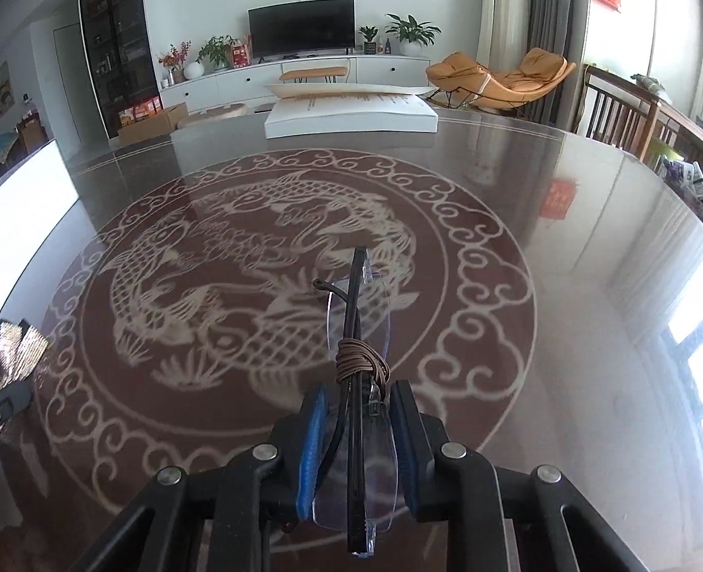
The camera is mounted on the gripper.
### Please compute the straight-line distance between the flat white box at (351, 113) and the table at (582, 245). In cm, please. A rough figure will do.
roughly 28 cm

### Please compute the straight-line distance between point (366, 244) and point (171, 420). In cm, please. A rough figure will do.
roughly 15 cm

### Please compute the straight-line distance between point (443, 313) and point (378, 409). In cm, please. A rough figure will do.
roughly 6 cm

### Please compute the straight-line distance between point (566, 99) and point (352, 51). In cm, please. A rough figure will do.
roughly 177 cm

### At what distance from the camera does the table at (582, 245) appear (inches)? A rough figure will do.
roughly 8 in

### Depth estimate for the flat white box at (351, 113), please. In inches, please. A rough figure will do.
roughly 13 in

